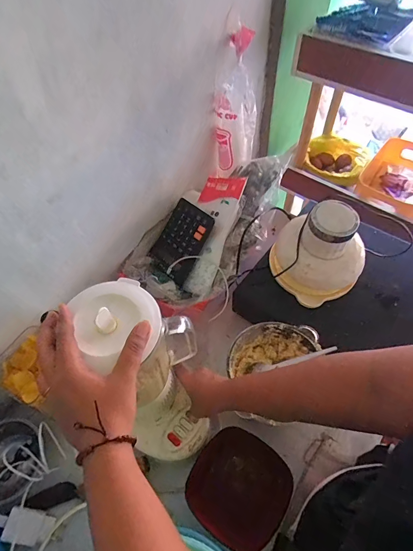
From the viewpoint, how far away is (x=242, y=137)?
759 mm

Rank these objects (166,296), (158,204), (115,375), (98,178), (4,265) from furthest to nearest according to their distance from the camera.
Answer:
(158,204) > (166,296) > (98,178) > (4,265) > (115,375)

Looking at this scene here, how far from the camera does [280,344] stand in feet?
2.137

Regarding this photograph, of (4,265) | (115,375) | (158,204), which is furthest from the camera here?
(158,204)

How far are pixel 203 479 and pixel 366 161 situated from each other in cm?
89.3

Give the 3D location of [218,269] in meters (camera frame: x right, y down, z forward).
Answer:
(0.025, -0.011, 0.684)

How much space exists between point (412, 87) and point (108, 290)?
24.72 inches

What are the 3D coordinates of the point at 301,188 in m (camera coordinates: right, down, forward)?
(0.269, -0.247, 0.950)

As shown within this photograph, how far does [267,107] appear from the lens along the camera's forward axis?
0.925 m

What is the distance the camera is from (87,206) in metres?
0.577

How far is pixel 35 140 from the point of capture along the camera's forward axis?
0.437 meters

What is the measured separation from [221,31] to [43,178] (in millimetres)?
431

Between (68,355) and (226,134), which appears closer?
(68,355)

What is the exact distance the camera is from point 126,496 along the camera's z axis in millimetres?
271

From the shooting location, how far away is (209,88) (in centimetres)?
68.0

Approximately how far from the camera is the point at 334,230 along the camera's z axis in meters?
0.583

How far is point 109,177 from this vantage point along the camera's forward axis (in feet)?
1.917

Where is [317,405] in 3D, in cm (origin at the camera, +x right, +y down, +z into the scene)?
(13.5, 15.7, 40.6)

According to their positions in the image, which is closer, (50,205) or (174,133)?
(50,205)

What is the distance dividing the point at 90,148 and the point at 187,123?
0.819 ft

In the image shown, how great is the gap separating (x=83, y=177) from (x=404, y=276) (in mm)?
637

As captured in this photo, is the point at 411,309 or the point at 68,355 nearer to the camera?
the point at 68,355

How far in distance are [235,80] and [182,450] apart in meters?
0.720
